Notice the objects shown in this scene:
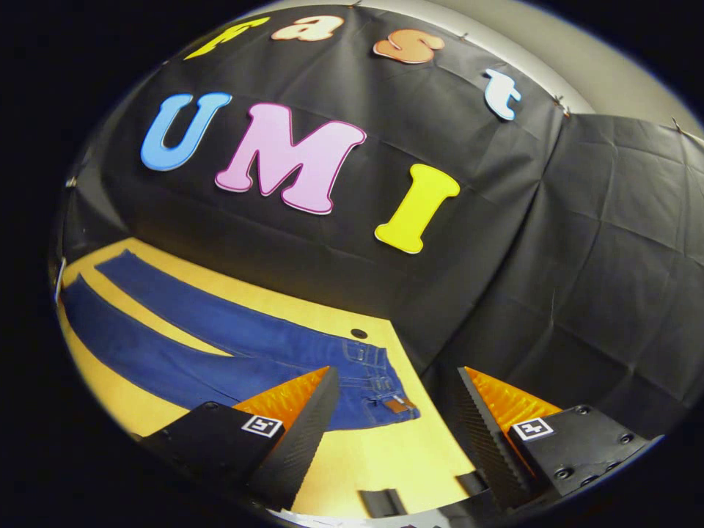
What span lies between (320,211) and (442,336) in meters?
0.728

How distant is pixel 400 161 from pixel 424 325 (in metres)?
0.667

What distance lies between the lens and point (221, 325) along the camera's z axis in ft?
1.590

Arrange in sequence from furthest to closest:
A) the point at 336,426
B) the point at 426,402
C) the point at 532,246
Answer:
the point at 532,246 > the point at 426,402 > the point at 336,426

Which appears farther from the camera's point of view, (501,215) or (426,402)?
(501,215)

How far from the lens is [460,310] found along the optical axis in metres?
0.817

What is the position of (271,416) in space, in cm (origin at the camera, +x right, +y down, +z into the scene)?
(-3.7, 7.1, 7.5)

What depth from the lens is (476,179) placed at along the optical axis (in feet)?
1.973

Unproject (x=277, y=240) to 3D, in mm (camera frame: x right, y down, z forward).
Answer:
(-218, -78, 657)

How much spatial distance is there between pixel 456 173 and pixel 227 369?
791 mm

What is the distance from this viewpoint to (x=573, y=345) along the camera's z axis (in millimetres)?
445

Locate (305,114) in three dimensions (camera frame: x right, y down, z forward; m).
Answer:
(-0.144, -0.445, 0.499)

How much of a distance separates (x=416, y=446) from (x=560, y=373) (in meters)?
0.569

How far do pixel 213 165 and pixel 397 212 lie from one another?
561 mm

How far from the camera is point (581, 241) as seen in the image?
0.476 meters

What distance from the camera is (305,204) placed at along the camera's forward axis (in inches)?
24.13

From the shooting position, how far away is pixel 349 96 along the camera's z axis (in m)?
0.484

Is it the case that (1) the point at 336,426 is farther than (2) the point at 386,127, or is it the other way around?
(2) the point at 386,127

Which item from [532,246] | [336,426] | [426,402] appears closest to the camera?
[336,426]

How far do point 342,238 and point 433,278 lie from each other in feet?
1.124

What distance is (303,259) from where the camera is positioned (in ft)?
2.273

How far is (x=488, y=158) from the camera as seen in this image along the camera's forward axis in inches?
22.42

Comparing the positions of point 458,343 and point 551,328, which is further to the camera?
point 458,343
